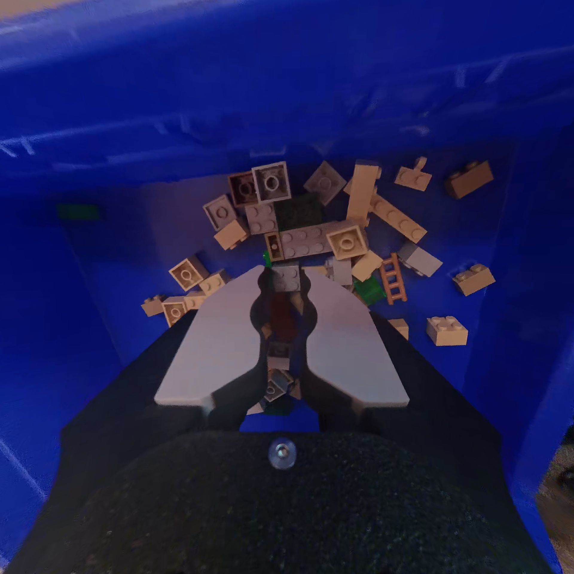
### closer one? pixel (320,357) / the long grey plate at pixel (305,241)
pixel (320,357)

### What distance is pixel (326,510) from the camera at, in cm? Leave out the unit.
4.2

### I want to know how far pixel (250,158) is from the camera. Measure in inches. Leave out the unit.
4.1

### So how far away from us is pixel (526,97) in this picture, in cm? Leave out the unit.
6.7

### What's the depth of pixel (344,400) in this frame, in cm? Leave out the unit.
6.4

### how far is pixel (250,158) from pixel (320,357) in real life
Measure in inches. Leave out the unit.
3.4

